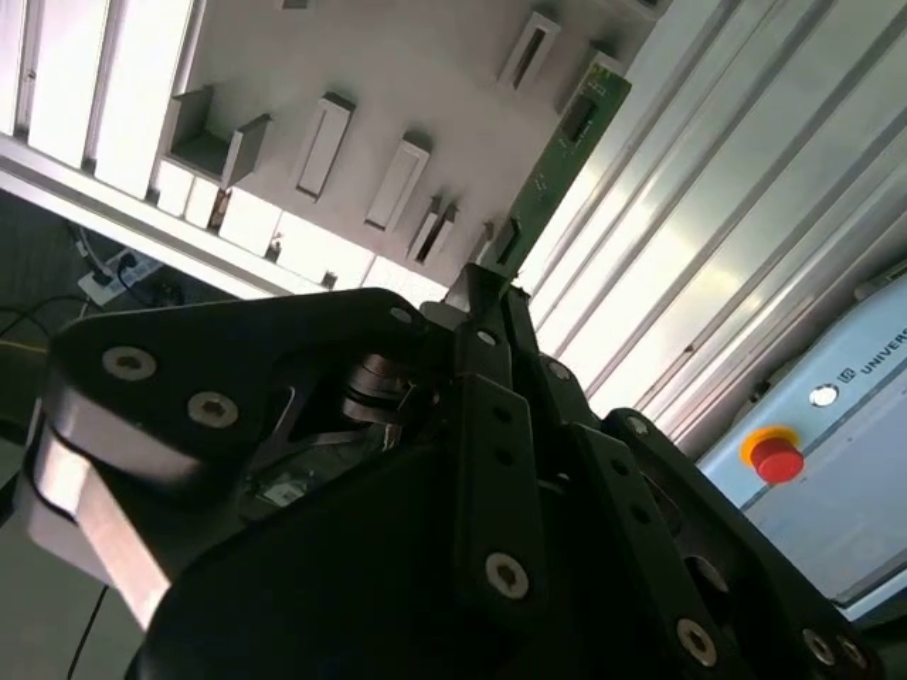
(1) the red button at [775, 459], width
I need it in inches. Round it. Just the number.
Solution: 1
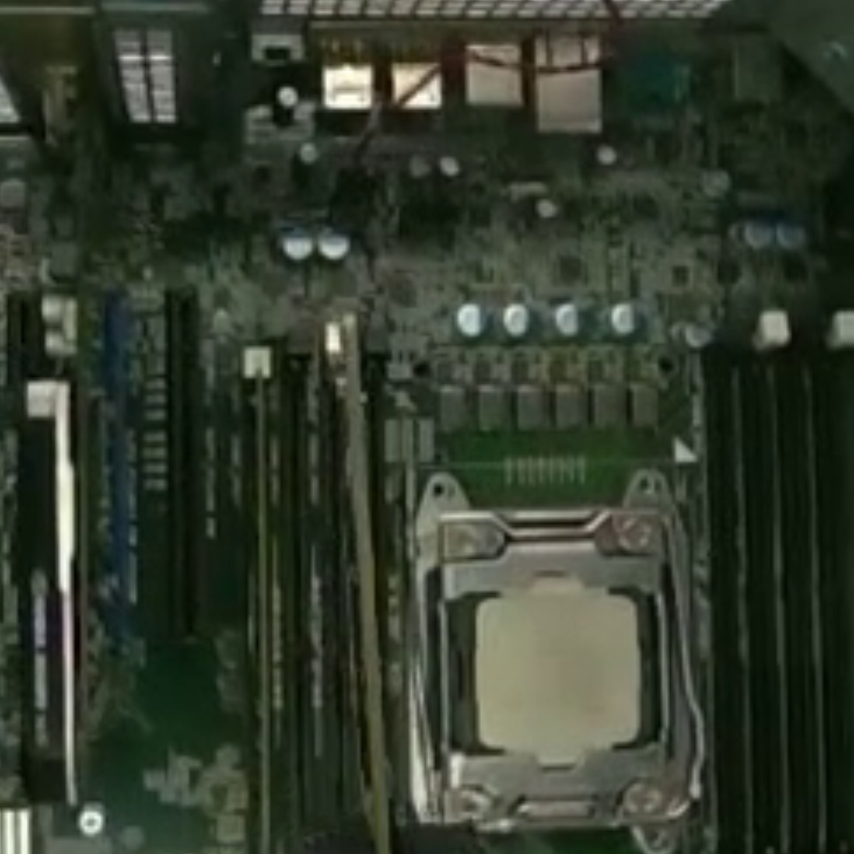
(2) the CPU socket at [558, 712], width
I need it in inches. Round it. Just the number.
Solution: 3
